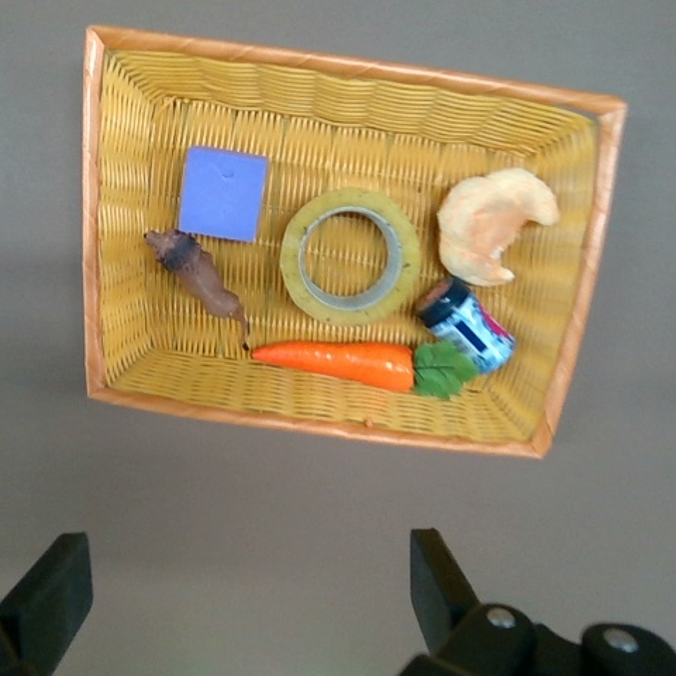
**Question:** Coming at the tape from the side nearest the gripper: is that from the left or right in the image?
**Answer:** left

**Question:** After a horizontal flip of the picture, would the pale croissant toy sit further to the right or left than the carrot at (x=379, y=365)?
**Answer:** left

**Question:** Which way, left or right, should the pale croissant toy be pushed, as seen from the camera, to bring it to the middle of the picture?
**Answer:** left

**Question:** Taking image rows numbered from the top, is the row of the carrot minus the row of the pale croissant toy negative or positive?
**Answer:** positive

